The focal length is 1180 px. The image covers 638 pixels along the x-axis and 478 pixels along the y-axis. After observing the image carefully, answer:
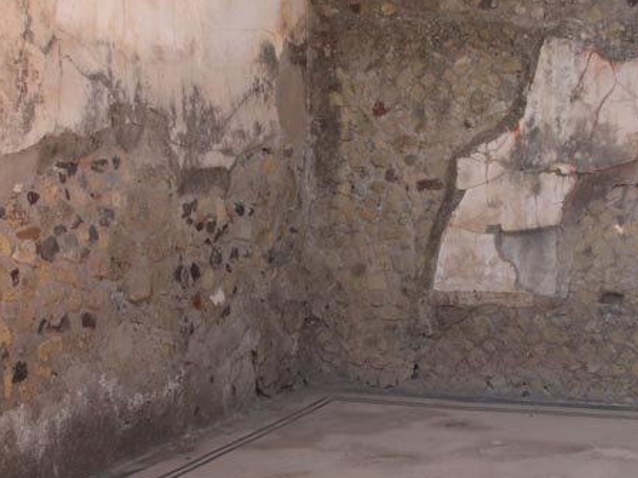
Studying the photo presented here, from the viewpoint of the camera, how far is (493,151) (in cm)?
472

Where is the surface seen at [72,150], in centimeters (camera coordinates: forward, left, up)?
(341, 71, 25)

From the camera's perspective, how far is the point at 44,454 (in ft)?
10.9

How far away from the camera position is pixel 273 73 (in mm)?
4667

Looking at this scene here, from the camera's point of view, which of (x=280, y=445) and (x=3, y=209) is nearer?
(x=3, y=209)

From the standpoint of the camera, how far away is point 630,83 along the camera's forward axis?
452cm

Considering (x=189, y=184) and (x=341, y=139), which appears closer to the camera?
(x=189, y=184)

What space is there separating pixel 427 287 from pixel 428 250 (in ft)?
0.50

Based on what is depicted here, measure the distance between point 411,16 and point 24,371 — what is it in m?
2.36

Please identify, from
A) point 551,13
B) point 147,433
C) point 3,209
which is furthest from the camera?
point 551,13

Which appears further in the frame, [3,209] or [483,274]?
[483,274]

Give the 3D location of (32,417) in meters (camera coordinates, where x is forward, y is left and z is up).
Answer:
(3.25, 0.79, -0.49)

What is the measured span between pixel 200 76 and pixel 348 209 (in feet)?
3.58

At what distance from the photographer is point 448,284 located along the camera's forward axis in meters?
4.80

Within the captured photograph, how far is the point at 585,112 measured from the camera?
15.0 ft

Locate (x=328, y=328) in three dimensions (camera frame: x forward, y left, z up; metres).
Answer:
(5.01, -0.04, -0.38)

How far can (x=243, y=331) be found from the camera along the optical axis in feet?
14.8

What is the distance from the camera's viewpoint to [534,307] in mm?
4692

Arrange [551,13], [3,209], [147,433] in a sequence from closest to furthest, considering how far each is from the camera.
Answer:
[3,209], [147,433], [551,13]

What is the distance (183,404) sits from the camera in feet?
13.4

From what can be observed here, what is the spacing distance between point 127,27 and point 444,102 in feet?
5.13

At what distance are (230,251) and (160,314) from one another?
0.55 metres

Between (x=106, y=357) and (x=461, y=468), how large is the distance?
115cm
